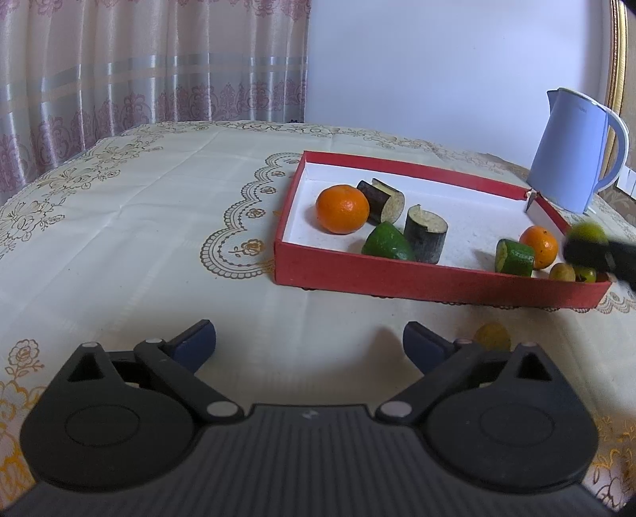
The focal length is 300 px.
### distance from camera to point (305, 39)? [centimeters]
103.4 cm

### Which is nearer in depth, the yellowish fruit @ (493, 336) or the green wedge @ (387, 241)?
The yellowish fruit

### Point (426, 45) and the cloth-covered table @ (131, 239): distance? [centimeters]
114.6 cm

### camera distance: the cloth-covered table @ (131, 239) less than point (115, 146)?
Yes

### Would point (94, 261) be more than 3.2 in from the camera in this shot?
Yes

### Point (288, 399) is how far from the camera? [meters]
0.127 m

